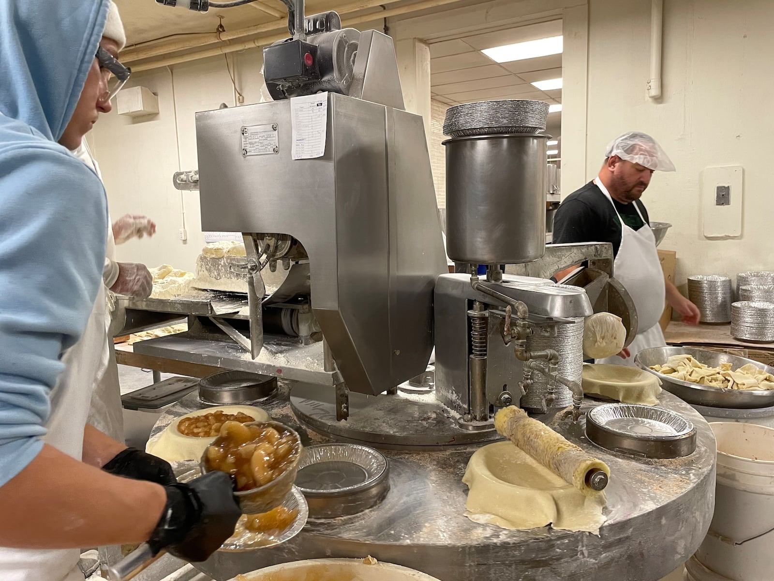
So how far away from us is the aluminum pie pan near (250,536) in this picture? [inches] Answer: 54.8
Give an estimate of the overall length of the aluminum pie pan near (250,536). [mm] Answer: 240
